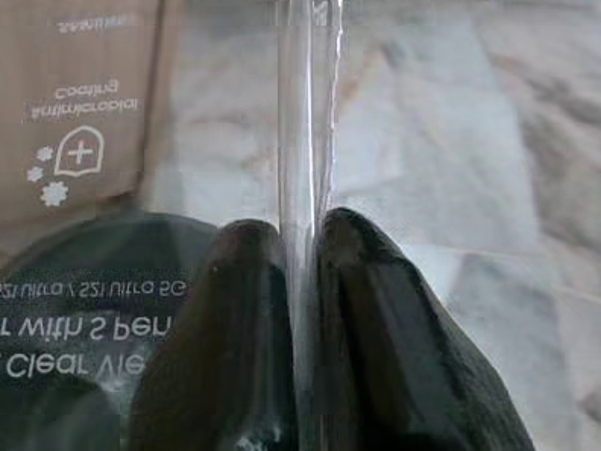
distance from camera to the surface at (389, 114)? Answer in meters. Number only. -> 1.027
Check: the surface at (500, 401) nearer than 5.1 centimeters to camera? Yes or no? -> no
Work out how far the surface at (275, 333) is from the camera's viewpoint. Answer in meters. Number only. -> 0.067
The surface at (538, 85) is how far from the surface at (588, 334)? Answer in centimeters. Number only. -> 47.0
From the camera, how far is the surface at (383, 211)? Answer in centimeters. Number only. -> 94.2
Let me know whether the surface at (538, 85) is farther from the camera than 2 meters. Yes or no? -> no
